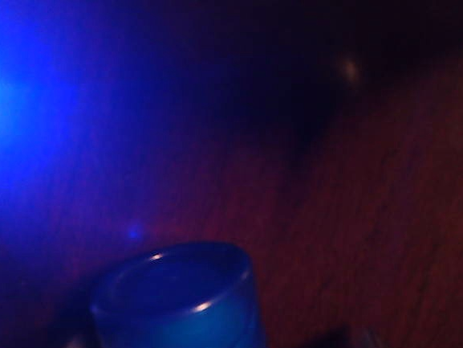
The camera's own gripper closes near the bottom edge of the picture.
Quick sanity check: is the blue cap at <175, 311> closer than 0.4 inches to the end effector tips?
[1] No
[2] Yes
[1] No
